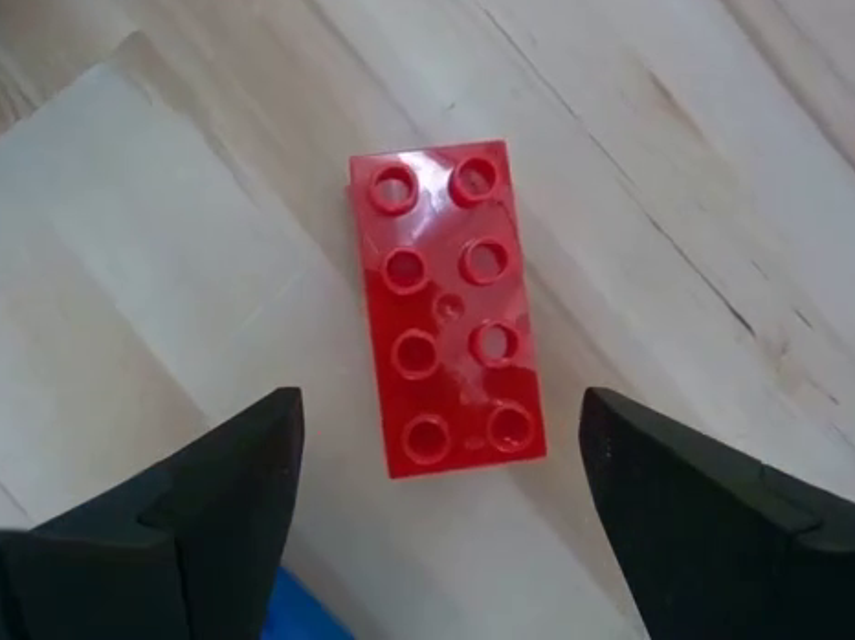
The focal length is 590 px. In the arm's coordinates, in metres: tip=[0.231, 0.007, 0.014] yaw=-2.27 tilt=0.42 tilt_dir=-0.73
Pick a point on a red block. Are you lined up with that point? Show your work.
Red block: pixel (430, 193)
Going straight down, the gripper lands at: (444, 411)
Gap right in the image ~ -0.003 m
Gap up in the image ~ 0.042 m
Image right, in the arm's axes = (cos(yaw), sin(yaw)) = (cos(-2.27), sin(-2.27)) = (-0.644, -0.765)
Image up, in the arm's axes = (-sin(yaw), cos(yaw)) = (0.765, -0.644)
Move = gap right * image right + gap up * image up = -0.003 * (-0.644, -0.765) + 0.042 * (0.765, -0.644) = (0.034, -0.025) m
New position = tip + move = (0.231, 0.007) + (0.034, -0.025) = (0.265, -0.018) m
Distance to move = sqrt(0.034**2 + (-0.025)**2) = 0.042 m
Lined up (within 0.02 m)? 0.042 >= 0.02, so no
